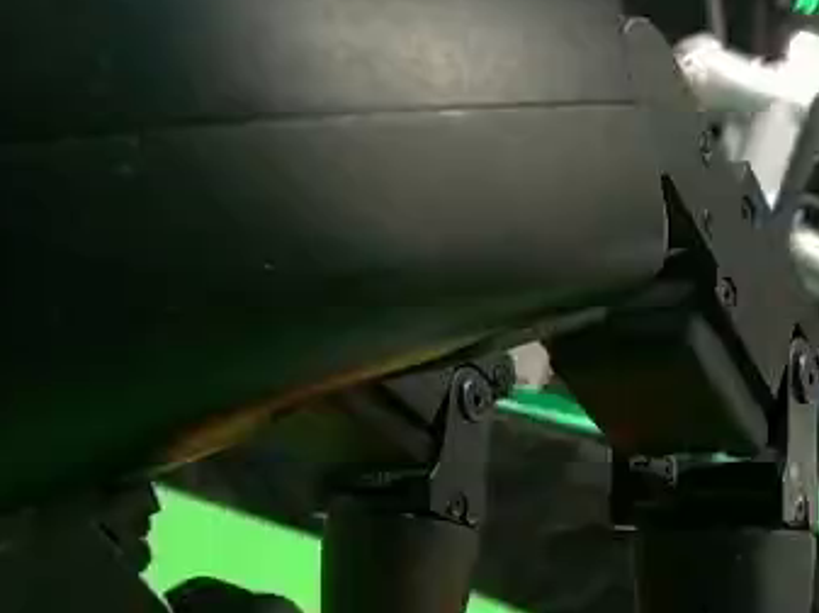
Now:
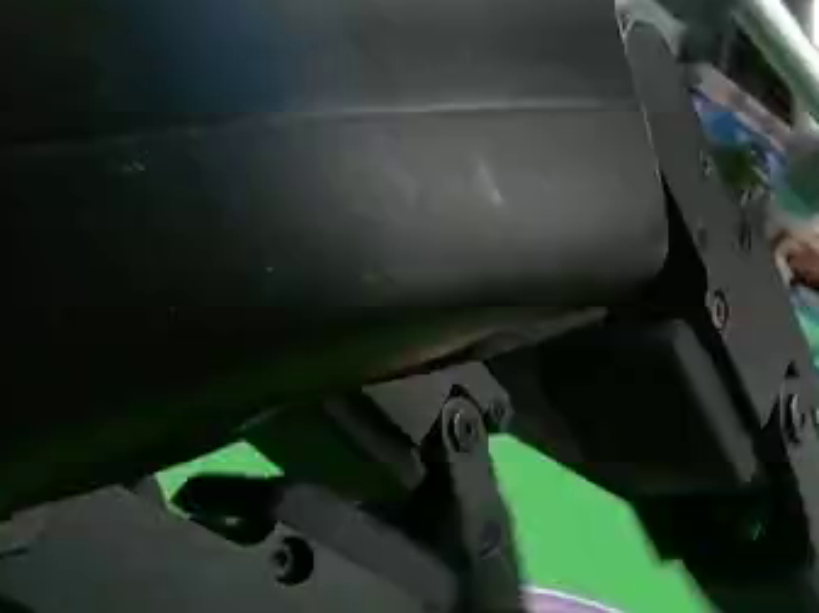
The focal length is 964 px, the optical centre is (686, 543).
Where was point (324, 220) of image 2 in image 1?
on the gripper
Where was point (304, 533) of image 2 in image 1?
moved
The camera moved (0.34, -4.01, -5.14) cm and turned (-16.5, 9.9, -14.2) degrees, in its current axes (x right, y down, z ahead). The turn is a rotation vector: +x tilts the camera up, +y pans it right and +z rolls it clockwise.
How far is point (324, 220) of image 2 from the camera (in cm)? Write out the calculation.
In image 1: it moves with the camera, so can't triangulate
Depth ≈ 6.1 cm
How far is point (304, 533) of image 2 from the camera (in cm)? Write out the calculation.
In image 1: it moved, so can't triangulate
Depth ≈ 10.1 cm
